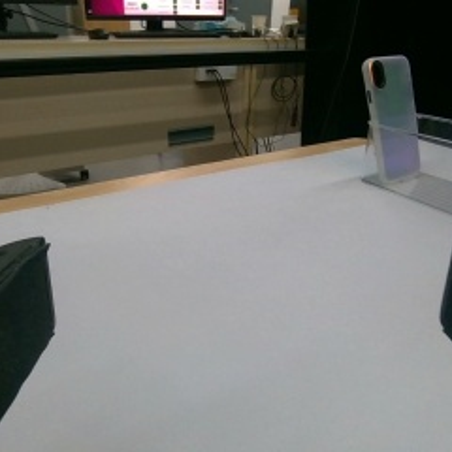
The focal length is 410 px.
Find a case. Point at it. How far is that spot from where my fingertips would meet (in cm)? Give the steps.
Where the fingertips would meet: at (239, 252), depth: about 11.4 cm
Case: at (394, 117), depth: about 48.0 cm
Ahead = object depth - fingertip depth = 48.0 - 11.4 = 36.6 cm
Right of the fingertips: about 21.5 cm
Down from the fingertips: about -13.5 cm
Total distance = sqrt(ahead^2 + right^2 + down^2) = sqrt(36.6^2 + 21.5^2 + (-13.5)^2) = 44.5 cm
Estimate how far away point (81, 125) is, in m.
1.446
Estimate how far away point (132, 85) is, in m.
1.466
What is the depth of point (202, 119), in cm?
165.8
